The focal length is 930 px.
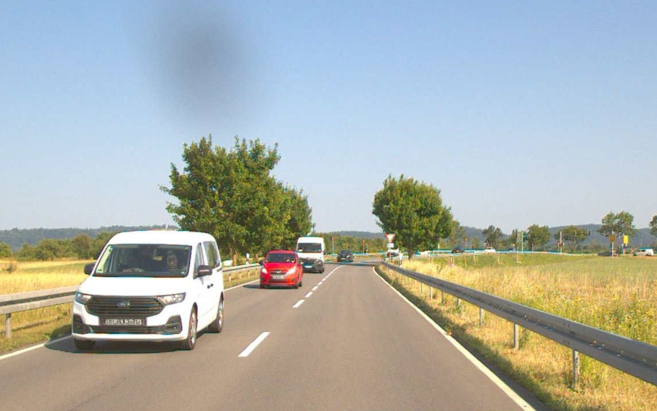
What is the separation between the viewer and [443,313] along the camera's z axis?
22.0m

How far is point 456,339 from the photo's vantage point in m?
16.3

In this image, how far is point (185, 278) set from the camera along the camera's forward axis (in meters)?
15.3

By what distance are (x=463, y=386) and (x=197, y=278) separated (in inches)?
242

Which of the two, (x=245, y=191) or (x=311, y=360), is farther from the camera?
(x=245, y=191)

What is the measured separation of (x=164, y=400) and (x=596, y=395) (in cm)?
449

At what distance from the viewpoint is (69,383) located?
10.8m

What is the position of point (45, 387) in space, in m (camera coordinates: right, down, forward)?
(-3.18, 1.95, 10.49)

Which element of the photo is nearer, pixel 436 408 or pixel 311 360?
pixel 436 408

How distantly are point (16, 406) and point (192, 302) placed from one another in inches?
223

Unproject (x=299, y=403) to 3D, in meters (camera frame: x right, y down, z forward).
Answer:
(-0.29, 1.92, 9.39)

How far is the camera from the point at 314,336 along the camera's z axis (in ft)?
55.0

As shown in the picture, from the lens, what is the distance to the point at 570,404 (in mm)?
8843

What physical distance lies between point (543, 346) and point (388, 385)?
5.52 meters

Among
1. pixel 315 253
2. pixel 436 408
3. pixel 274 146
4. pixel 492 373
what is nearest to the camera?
pixel 436 408

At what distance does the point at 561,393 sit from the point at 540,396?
237mm

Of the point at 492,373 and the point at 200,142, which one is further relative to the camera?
the point at 200,142

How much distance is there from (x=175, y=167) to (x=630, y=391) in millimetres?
62735

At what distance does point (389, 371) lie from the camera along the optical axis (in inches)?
467

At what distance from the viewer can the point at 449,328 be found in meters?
17.8

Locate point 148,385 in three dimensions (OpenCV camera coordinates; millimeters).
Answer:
(-2074, 1975, 10692)

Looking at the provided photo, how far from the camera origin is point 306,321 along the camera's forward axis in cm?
2039

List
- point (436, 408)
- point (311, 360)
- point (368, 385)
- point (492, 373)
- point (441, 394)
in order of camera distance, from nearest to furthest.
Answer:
point (436, 408), point (441, 394), point (368, 385), point (492, 373), point (311, 360)
